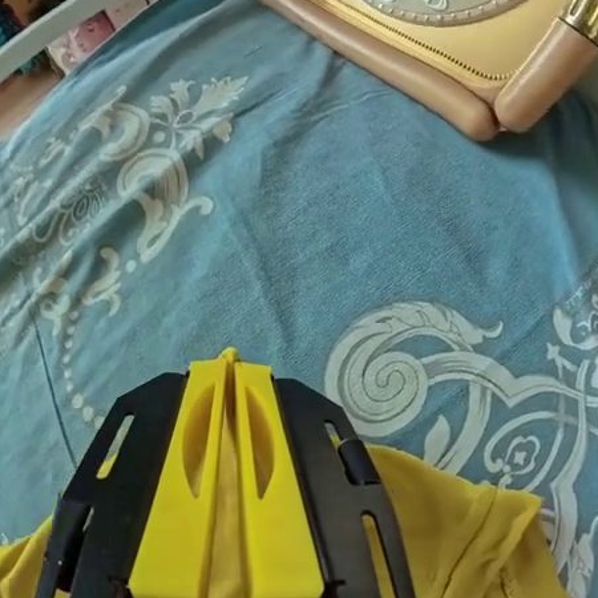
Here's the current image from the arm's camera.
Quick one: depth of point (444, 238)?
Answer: Somewhere near 24.5 centimeters.
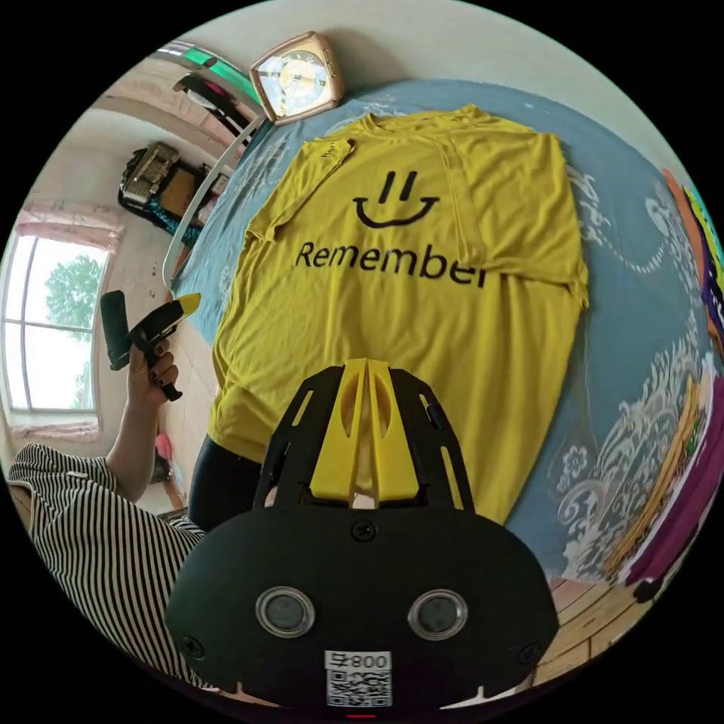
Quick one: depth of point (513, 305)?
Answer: Somewhere near 19.6 centimeters.
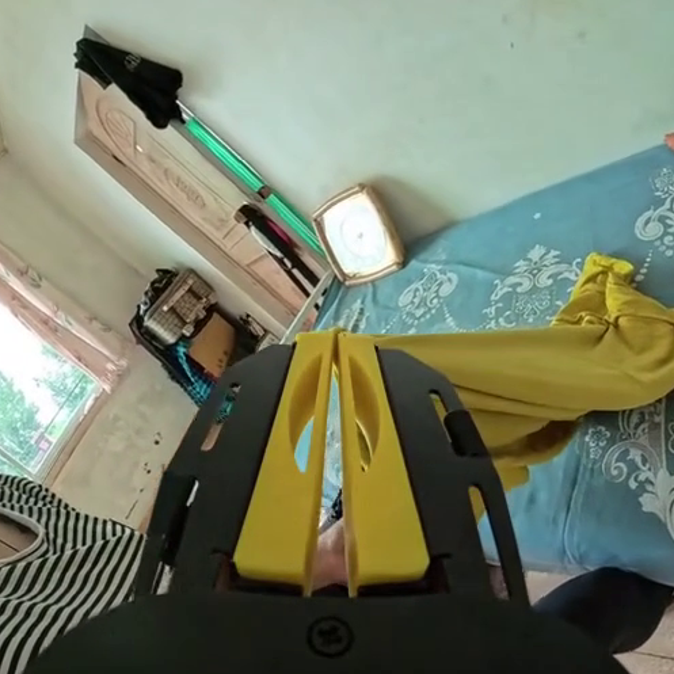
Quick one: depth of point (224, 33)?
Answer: Somewhere near 105.0 centimeters.
